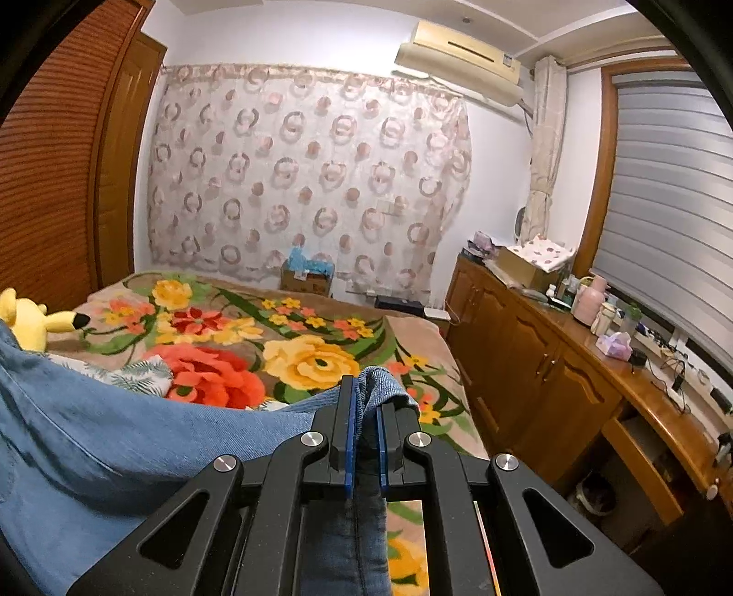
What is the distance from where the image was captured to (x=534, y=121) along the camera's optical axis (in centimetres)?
125.1

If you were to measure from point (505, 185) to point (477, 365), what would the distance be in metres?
1.196

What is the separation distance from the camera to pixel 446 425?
25.86 inches

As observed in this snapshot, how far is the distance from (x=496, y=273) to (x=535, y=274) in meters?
0.242

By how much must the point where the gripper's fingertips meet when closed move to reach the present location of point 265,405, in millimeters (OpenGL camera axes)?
(-219, -166, -461)

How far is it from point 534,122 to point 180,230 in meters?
2.405

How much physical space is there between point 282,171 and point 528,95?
1.707 m

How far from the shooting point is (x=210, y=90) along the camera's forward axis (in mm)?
1194

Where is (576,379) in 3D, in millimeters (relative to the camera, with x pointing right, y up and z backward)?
(753, -233, -796)

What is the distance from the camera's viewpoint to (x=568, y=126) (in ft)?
3.672

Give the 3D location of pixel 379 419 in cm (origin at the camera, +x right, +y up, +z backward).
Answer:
(0.5, -3.5, -9.2)

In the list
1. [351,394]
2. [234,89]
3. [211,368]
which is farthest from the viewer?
[234,89]

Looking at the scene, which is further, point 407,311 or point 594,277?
point 407,311

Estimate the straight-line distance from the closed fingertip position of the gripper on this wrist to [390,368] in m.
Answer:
0.728

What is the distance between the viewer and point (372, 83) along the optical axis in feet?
4.310

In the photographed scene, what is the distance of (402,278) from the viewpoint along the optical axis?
180.9 cm

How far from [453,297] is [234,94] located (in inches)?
77.07

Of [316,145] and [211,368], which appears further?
[316,145]

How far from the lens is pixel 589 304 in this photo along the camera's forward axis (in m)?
0.962

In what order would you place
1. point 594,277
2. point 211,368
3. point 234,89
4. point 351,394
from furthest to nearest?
point 234,89 > point 594,277 > point 211,368 > point 351,394

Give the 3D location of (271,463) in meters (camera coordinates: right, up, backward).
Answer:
(-0.025, -0.040, -0.066)

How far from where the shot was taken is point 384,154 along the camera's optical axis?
1.519 metres

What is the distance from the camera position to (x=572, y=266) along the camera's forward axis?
1213 mm

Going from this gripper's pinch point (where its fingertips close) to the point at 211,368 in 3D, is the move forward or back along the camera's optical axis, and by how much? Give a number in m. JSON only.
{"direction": "forward", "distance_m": 0.515}

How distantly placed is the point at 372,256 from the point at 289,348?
107.0cm

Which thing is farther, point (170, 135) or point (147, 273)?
point (170, 135)

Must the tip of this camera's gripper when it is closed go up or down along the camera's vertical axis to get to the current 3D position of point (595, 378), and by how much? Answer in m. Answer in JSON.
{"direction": "down", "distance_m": 0.181}
